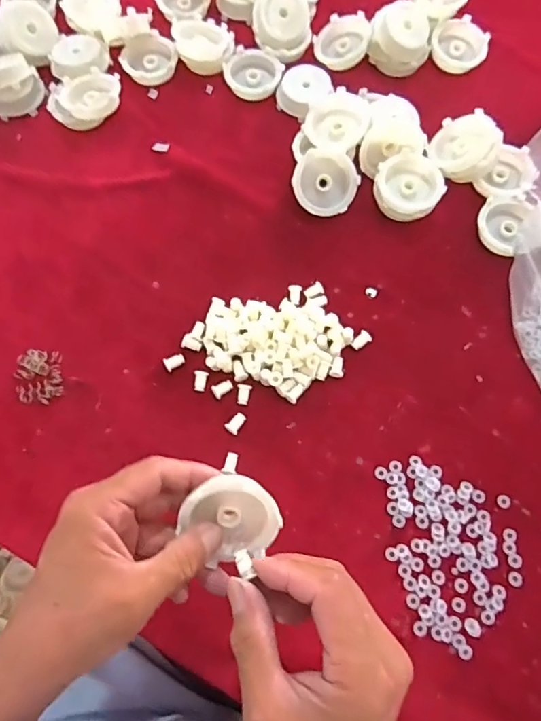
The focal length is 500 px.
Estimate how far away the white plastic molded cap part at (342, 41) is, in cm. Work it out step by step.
Endpoints: (336, 13), (336, 71)
Real size ≈ 6.1 cm
Apparent size = 71 - 13 = 58 px
Distance = focal length · real size / apparent size = 500 · 6.1 / 58 = 52.6 cm
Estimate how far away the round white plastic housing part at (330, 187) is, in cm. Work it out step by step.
Endpoints: (291, 181), (360, 181)
Real size ≈ 6.5 cm
Apparent size = 360 - 291 = 69 px
Distance = focal length · real size / apparent size = 500 · 6.5 / 69 = 47.1 cm
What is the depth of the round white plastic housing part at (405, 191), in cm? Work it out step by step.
Endpoints: (373, 187), (447, 187)
Real size ≈ 6.8 cm
Apparent size = 447 - 373 = 74 px
Distance = focal length · real size / apparent size = 500 · 6.8 / 74 = 45.9 cm
